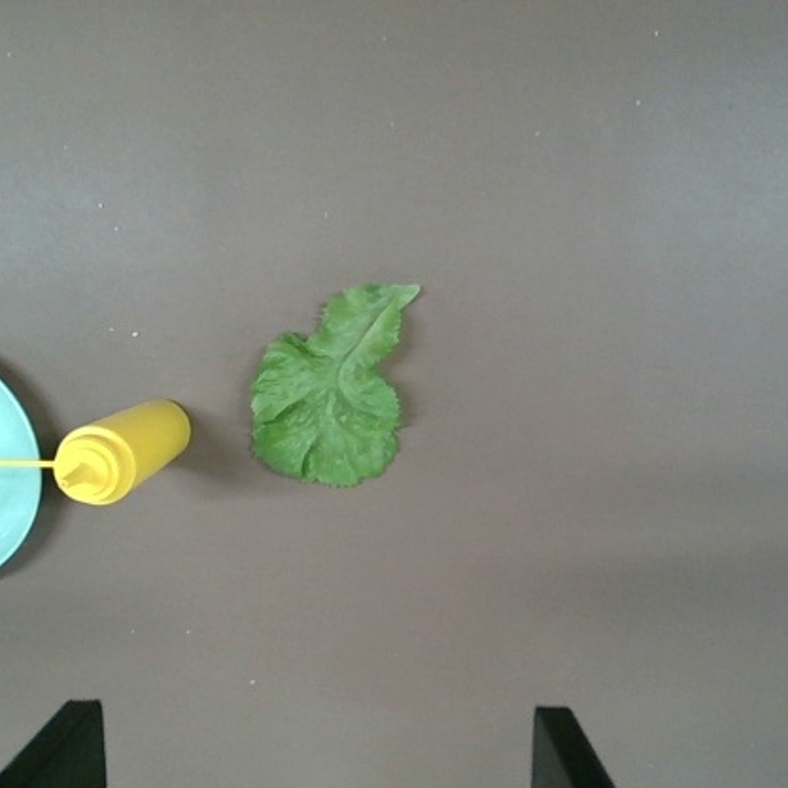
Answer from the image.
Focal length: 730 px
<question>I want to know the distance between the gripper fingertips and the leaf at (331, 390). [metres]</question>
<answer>roughly 0.396 meters</answer>
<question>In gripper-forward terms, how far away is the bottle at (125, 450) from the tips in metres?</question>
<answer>roughly 0.272 meters</answer>
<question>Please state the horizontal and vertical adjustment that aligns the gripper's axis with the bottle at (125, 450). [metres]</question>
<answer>0.132 meters left; 0.032 meters up</answer>
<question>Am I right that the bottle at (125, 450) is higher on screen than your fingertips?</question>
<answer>yes</answer>
